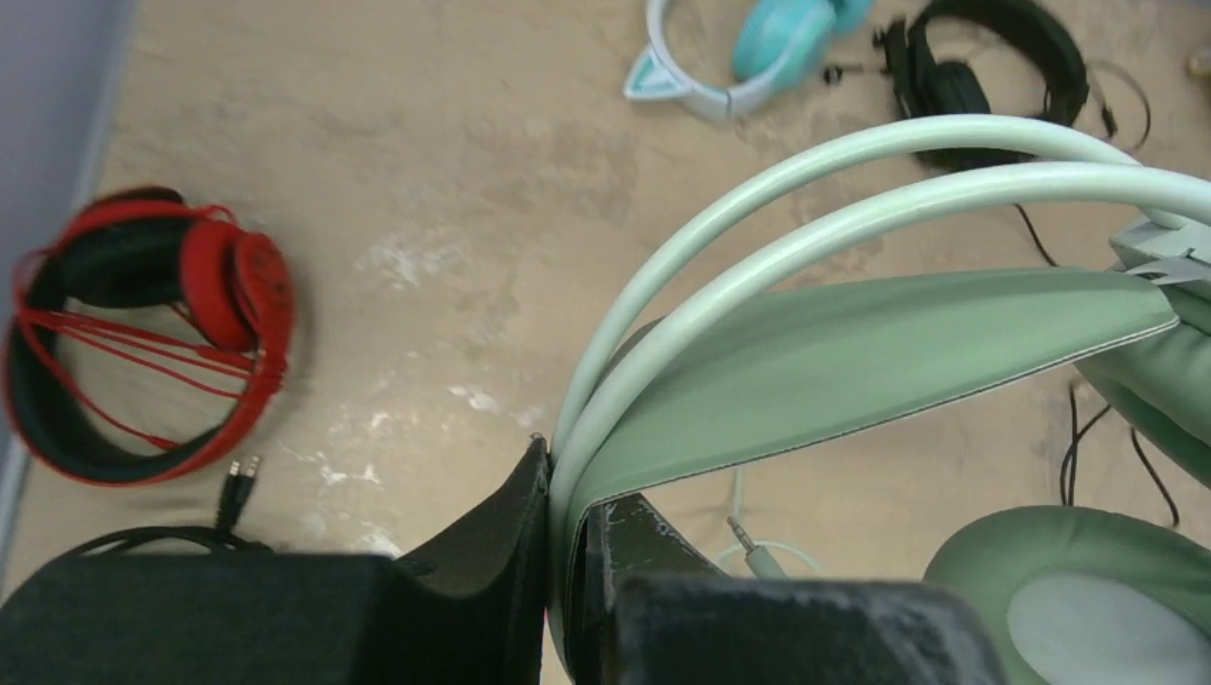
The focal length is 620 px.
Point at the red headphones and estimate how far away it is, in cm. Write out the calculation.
Location: (149, 250)
Opposite edges: (133, 482), (166, 189)
Size in pixels = √((166 − 133)² + (482 − 189)²) = 295 px
Physical size ≈ 18.4 cm
Depth = focal length × physical size ÷ size in pixels = 620 × 18.4 ÷ 295 = 38.7 cm
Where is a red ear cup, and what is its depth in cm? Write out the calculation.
Location: (207, 249)
Opposite edges: (206, 219), (223, 348)
Size in pixels = √((223 − 206)² + (348 − 219)²) = 130 px
Physical size ≈ 8.0 cm
Depth = focal length × physical size ÷ size in pixels = 620 × 8.0 ÷ 130 = 38.2 cm
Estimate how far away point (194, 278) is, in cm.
35.5
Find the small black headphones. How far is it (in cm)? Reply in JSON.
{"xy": [936, 84], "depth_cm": 48.2}
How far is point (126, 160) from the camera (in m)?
0.444
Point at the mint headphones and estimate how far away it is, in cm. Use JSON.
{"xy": [789, 32], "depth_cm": 45.9}
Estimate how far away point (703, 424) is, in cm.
10.0
